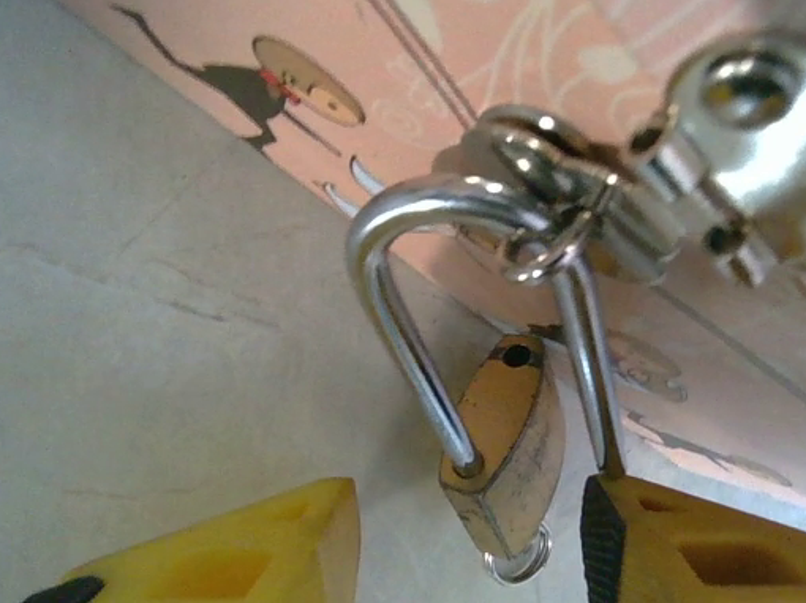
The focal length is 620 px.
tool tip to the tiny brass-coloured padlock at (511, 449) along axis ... 0.005 meters.
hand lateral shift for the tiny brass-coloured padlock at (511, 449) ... Right 0.006 meters.
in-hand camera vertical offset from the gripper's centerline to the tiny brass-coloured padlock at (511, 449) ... Up 0.007 meters.
